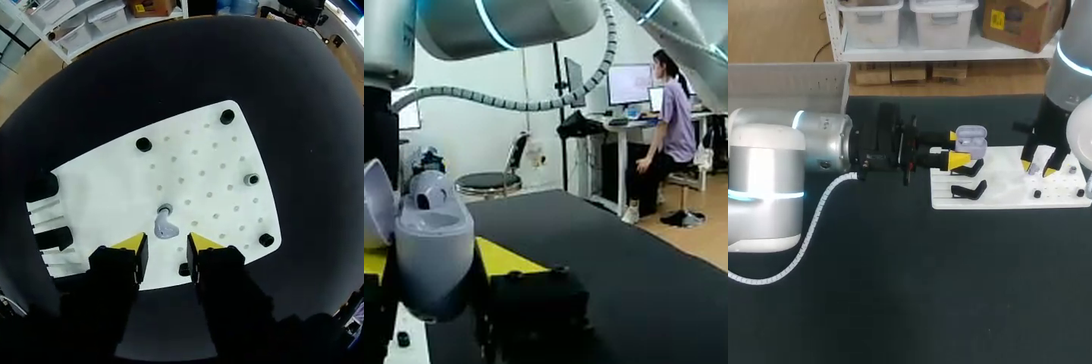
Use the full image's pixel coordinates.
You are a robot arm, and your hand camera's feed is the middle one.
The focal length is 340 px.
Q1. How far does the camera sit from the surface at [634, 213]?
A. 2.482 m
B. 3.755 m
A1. A.

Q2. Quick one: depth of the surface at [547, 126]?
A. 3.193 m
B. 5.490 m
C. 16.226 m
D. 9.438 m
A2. A.

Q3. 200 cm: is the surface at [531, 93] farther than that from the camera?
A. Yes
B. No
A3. A.

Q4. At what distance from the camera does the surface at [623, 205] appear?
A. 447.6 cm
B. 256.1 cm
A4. B.

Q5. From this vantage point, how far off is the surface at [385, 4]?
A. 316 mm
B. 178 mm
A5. B.

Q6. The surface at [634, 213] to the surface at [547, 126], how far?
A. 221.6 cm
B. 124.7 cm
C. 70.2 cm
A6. B.

